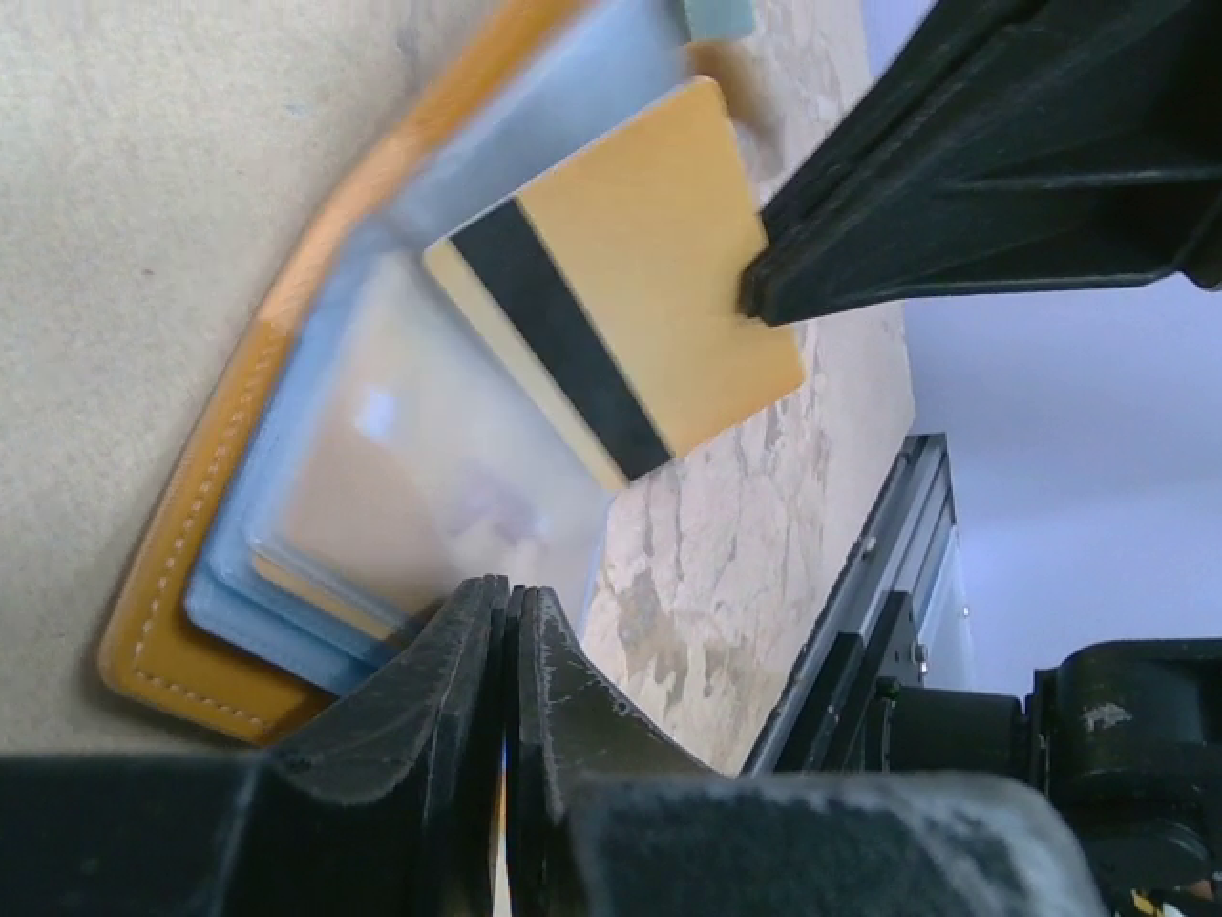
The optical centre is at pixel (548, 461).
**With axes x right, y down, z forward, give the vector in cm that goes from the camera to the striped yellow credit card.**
(1.4, -3.2, 15.1)

